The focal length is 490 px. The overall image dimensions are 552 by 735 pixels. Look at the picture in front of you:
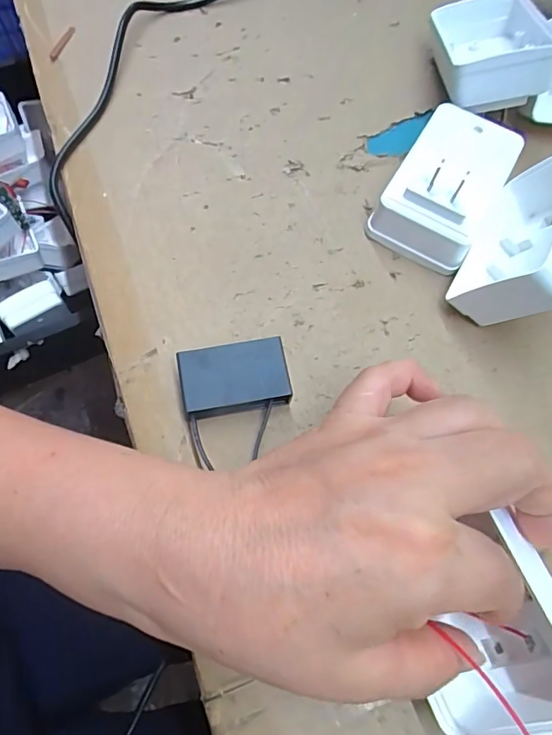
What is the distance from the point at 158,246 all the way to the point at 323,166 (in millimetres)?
109

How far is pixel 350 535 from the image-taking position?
0.130m

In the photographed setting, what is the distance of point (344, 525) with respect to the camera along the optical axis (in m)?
0.132

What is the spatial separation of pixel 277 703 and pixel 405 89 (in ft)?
1.115

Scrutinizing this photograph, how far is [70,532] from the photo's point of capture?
0.148 meters

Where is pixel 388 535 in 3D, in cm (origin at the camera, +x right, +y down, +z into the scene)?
(2.9, 4.4, 12.7)

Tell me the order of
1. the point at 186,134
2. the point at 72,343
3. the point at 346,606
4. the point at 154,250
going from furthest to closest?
the point at 72,343, the point at 186,134, the point at 154,250, the point at 346,606

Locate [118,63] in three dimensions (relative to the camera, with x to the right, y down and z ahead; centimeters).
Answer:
(-9.6, -18.5, 29.7)

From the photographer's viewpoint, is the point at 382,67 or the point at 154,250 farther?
the point at 382,67

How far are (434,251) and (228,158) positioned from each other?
0.130 meters

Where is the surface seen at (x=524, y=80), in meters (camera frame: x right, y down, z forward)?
(0.133, -0.154, 0.262)

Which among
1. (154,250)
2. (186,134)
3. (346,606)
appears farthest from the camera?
(186,134)

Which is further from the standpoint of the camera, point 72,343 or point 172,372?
point 72,343

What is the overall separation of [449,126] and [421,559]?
23.8 cm

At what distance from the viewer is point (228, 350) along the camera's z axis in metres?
0.219

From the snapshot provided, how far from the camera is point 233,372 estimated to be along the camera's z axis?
215mm

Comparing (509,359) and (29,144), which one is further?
(29,144)

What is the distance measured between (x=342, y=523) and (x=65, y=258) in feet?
1.527

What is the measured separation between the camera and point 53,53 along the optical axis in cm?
30.2

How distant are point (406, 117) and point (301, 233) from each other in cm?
11.2

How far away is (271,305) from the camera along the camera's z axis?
24.9 centimetres

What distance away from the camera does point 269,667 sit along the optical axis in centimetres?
13.2

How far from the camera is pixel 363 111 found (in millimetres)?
304
